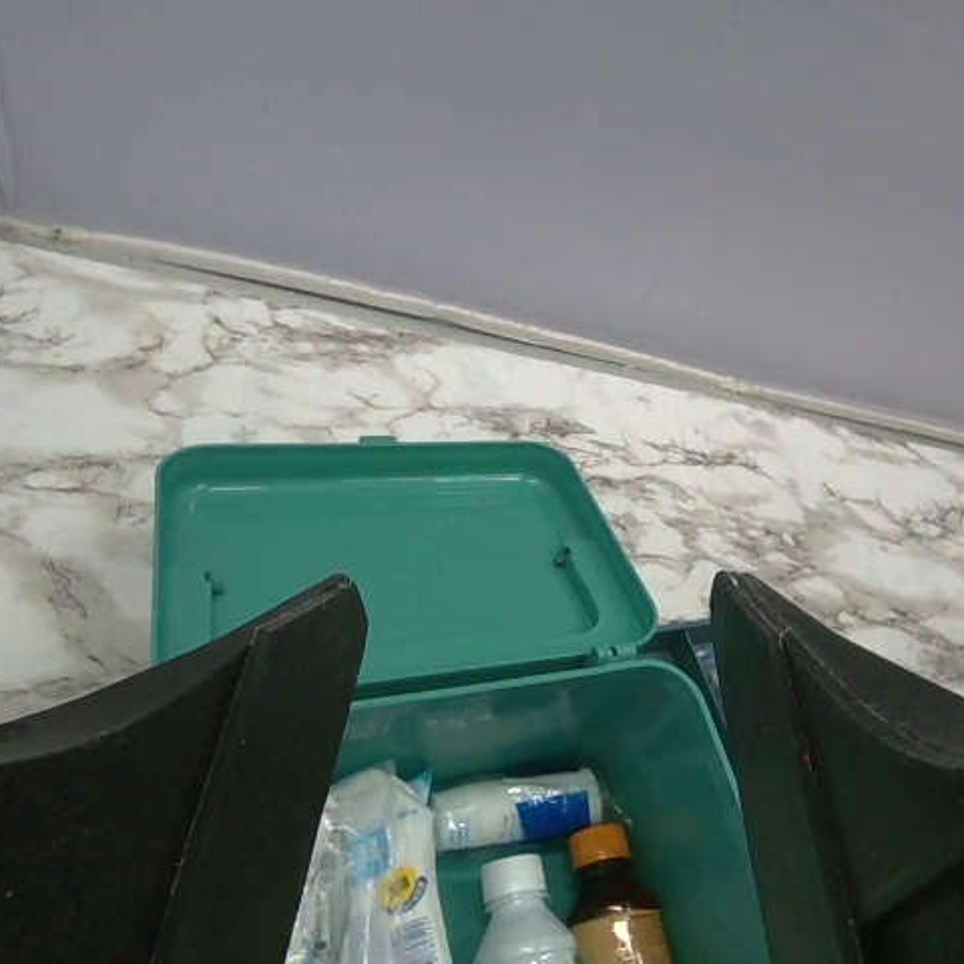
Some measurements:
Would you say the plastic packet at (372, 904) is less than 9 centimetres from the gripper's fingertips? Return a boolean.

False

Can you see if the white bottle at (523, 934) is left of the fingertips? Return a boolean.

True

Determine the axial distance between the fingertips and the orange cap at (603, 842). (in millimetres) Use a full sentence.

The orange cap at (603, 842) lies ahead of the gripper tips, along the gripper axis, by 31 millimetres.

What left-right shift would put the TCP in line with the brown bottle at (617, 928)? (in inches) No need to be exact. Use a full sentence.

The side-to-side move that centers the gripper on the brown bottle at (617, 928) is 1 inch to the right.

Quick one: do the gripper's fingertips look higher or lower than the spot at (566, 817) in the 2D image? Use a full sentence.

The gripper's fingertips are higher in the 2D image.

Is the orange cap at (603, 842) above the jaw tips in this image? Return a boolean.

False.

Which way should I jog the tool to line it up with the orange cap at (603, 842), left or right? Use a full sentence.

Aligning the TCP with the orange cap at (603, 842) requires a shift to the right.

